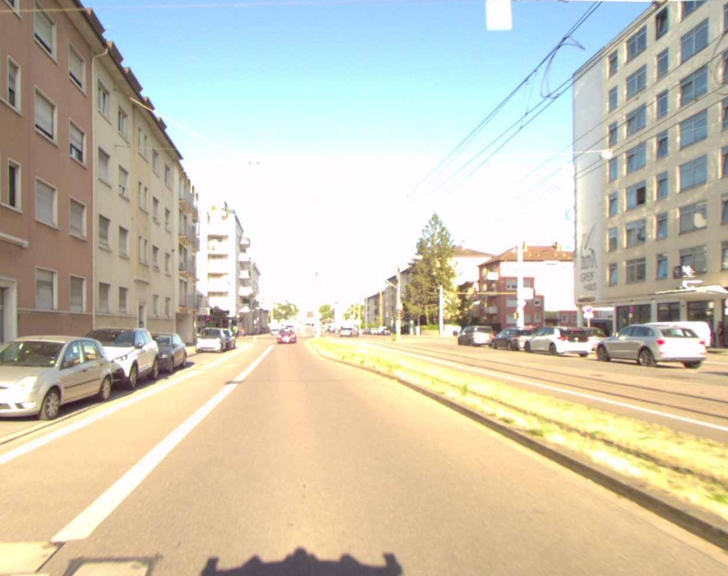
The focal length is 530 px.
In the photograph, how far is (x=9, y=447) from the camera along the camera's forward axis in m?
7.00

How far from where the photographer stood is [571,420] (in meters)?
9.54

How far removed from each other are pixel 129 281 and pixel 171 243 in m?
9.84

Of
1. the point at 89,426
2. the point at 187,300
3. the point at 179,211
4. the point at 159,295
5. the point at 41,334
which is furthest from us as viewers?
the point at 187,300

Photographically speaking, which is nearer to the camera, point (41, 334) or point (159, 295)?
point (41, 334)

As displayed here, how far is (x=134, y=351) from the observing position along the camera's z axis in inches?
533

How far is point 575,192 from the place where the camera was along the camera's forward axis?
53.0 metres

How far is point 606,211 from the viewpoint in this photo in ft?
158

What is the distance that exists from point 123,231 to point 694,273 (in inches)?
1345

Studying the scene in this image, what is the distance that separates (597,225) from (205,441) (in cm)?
4812

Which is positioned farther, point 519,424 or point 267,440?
point 519,424

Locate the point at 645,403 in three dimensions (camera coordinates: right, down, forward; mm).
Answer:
(5823, 2539, 12205)

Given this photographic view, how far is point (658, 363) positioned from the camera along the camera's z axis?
821 inches

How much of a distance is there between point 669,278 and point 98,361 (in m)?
39.4

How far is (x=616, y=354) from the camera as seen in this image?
23205 millimetres

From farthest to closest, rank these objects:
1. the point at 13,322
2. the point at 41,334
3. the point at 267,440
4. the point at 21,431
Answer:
the point at 41,334, the point at 13,322, the point at 21,431, the point at 267,440

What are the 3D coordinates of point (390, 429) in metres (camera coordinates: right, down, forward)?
(0.33, 2.28, 8.49)

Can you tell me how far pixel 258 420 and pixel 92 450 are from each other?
306 cm

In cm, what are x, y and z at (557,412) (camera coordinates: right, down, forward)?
(350, 238, 1051)

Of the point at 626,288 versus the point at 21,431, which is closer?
the point at 21,431

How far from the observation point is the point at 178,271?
128 feet

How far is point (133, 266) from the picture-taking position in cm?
2757

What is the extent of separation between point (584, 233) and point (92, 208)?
141 feet
